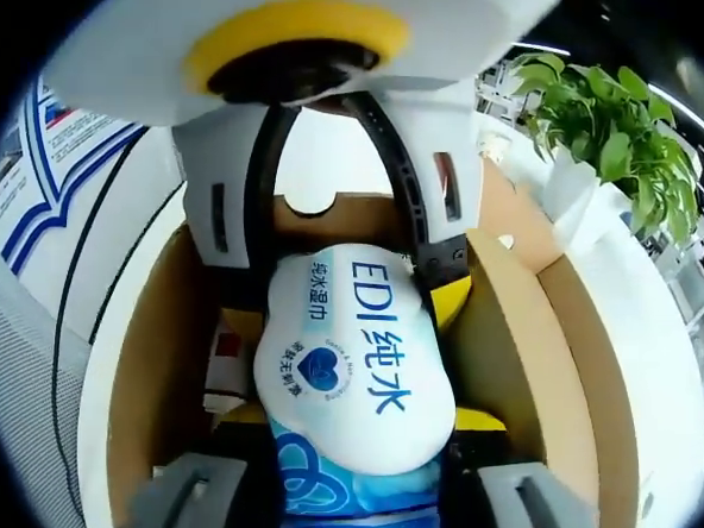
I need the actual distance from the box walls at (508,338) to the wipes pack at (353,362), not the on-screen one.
6.0 centimeters

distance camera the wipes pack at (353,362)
8.3 centimeters

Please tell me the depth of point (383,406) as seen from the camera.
7.2 centimeters

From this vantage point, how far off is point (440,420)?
7.1 centimeters

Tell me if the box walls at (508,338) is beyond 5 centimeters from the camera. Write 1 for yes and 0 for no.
1

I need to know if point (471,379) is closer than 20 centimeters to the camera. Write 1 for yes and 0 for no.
1

